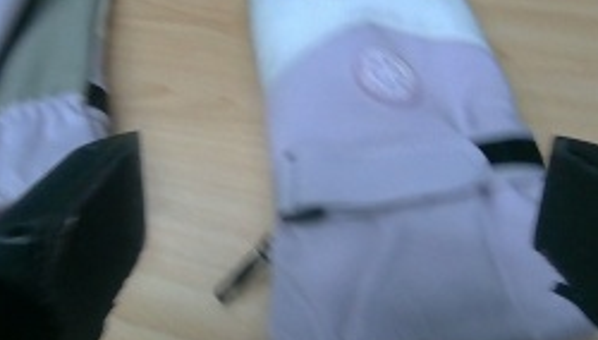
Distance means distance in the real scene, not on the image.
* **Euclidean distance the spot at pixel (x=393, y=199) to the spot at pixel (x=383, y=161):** 1.7 centimeters
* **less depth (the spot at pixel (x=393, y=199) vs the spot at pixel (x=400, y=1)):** the spot at pixel (x=393, y=199)
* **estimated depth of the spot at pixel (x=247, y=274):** 20.6 centimeters
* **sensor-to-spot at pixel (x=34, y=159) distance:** 21.2 centimeters
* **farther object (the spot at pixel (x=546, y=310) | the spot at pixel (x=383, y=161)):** the spot at pixel (x=383, y=161)
